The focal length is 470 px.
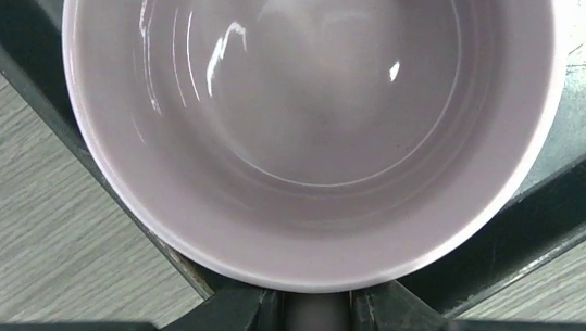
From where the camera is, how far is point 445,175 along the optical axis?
0.108m

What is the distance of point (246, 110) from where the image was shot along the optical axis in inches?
5.94

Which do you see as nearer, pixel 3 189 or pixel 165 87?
pixel 165 87

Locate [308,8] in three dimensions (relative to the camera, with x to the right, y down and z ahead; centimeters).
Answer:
(0.5, -4.9, 15.0)

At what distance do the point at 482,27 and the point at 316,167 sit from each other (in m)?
0.061

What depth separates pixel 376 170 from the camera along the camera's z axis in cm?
13.9

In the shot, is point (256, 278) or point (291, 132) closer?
point (256, 278)

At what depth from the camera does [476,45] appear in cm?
11.6

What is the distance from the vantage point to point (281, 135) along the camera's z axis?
151 mm

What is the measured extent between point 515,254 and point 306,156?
8.6 cm

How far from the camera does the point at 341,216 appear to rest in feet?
0.398

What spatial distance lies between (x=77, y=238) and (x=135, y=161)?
0.344 ft

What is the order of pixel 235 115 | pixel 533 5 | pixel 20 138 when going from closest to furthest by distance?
pixel 533 5 < pixel 235 115 < pixel 20 138

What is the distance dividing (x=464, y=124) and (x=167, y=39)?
0.265 feet

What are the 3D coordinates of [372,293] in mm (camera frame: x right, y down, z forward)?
(16, 26, 95)

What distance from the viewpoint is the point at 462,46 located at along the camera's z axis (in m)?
0.123

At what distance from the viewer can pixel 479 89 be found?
112mm
